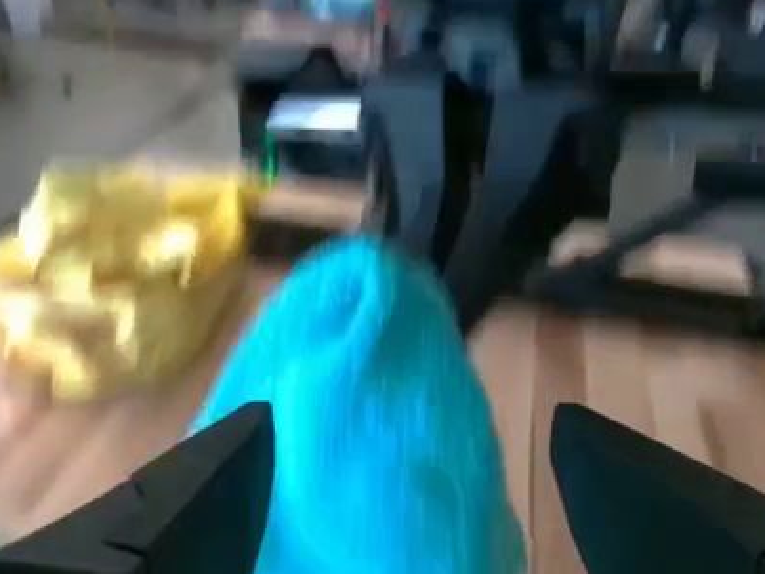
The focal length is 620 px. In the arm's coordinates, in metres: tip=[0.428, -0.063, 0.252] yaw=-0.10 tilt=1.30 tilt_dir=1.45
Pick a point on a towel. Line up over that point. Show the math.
Towel: at (371, 428)
Where the gripper would land: (409, 526)
Error right in the image ≈ -0.008 m
Error up in the image ≈ 0.015 m
Image right, in the arm's axes = (cos(yaw), sin(yaw)) = (cos(-0.10), sin(-0.10)) = (0.995, -0.100)
Image up, in the arm's axes = (-sin(yaw), cos(yaw)) = (0.100, 0.995)
Move = error right × image right + error up × image up = -0.008 × (0.995, -0.100) + 0.015 × (0.100, 0.995) = (-0.006, 0.016) m
New position = tip + move = (0.428, -0.063) + (-0.006, 0.016) = (0.422, -0.047) m
Distance to move = √((-0.006)² + 0.016²) = 0.017 m
Lined up before the move (within 0.02 m)? 0.017 < 0.02, so yes
